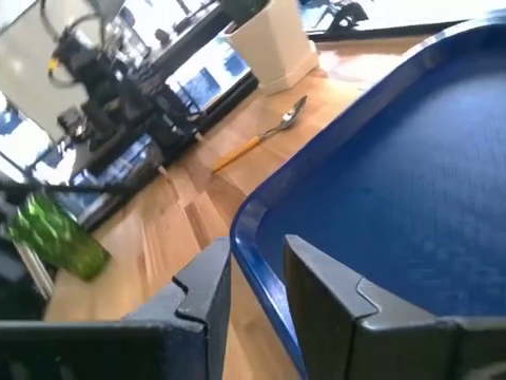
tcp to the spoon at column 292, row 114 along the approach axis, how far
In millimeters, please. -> ~428 mm
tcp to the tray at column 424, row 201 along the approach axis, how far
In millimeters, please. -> ~162 mm
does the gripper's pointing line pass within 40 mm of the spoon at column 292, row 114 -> no
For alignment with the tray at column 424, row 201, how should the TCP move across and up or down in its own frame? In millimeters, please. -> right by 150 mm; down by 50 mm
